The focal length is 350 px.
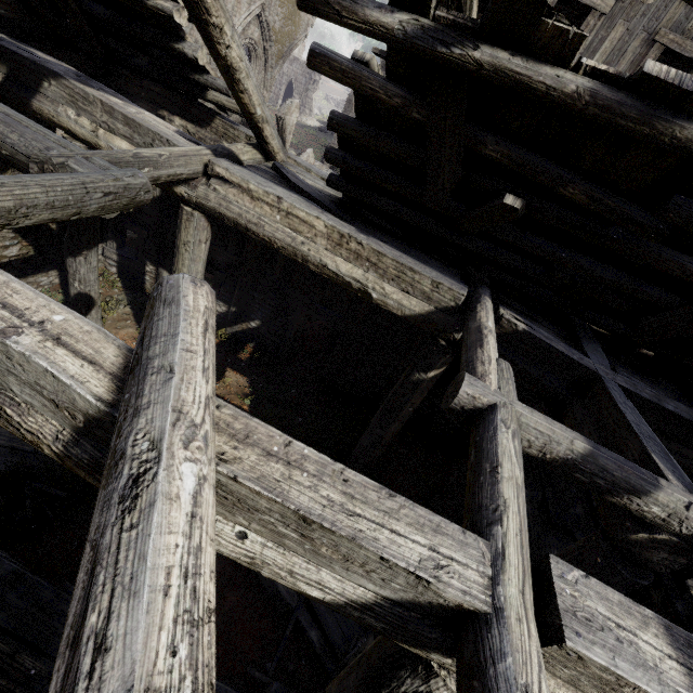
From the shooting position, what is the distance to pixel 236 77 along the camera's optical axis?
15.6 feet

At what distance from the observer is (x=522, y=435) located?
322cm

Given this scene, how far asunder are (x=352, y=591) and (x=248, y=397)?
726 centimetres

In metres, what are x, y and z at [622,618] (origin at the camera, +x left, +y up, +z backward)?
(-1.62, -1.60, -2.04)

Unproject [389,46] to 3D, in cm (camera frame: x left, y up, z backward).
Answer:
(-40, 279, -321)

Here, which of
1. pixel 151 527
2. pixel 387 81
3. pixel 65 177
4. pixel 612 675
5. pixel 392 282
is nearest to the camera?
pixel 151 527

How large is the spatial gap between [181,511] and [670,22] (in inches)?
447

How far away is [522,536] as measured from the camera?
217cm

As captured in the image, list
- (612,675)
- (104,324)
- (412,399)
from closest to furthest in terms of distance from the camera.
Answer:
(612,675) < (412,399) < (104,324)

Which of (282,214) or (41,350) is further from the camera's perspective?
(282,214)

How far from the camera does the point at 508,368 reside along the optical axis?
371cm

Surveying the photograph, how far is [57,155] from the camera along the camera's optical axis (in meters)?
3.48

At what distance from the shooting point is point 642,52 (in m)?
7.10

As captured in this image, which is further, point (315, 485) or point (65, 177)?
point (65, 177)

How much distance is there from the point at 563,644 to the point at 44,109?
8901 millimetres

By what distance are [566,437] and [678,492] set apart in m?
1.08

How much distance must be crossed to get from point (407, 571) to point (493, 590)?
505mm

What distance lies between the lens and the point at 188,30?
13602 mm

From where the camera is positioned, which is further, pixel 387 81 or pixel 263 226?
pixel 263 226

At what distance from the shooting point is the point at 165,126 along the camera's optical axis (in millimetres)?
5570

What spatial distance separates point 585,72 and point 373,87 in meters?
1.89

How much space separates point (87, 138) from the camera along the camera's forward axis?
5605 mm

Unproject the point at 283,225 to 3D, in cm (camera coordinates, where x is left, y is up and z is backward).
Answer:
(98, 187, -536)
